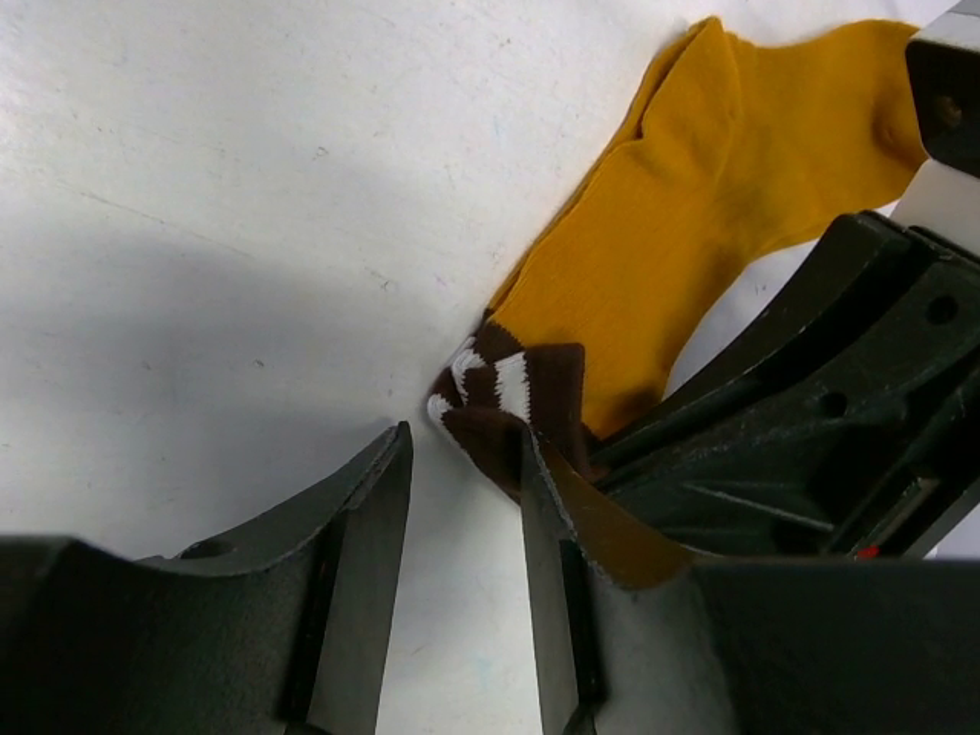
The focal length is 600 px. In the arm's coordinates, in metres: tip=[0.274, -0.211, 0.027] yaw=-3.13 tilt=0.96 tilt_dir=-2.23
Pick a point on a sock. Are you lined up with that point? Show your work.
Sock: pixel (746, 144)
Spot straight below the gripper: (437, 432)
Error right in the image ~ 0.139 m
Error up in the image ~ 0.088 m
Image right, in the arm's axes = (cos(yaw), sin(yaw)) = (cos(-3.13), sin(-3.13)) = (-1.000, -0.012)
Image up, in the arm's axes = (-sin(yaw), cos(yaw)) = (0.012, -1.000)
Move = error right * image right + error up * image up = 0.139 * (-1.000, -0.012) + 0.088 * (0.012, -1.000) = (-0.138, -0.090) m
Goal = tip + move = (0.274, -0.211) + (-0.138, -0.090) = (0.136, -0.301) m
Length of the move = sqrt((-0.138)**2 + (-0.090)**2) = 0.165 m
Lined up (within 0.02 m)? 0.165 >= 0.02, so no
